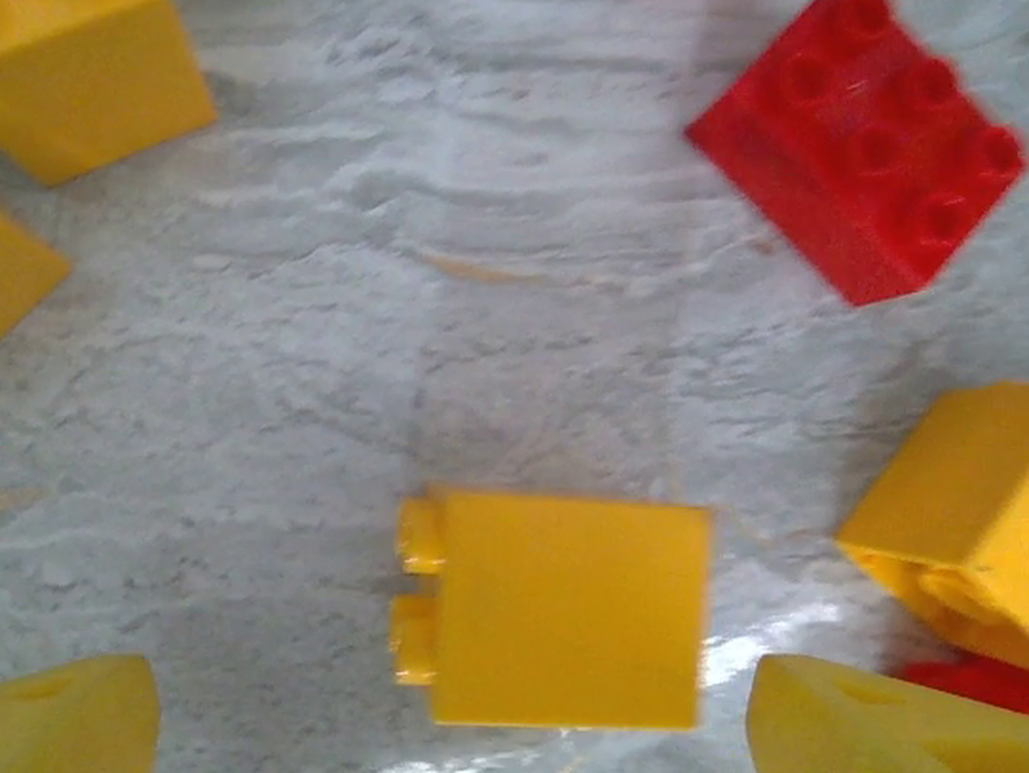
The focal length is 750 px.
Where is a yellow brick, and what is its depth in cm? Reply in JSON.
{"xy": [557, 606], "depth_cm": 10.4}
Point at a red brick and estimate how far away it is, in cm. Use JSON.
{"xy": [860, 131], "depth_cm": 12.2}
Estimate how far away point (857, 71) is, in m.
0.12
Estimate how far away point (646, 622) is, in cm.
10.4
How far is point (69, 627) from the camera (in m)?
0.12
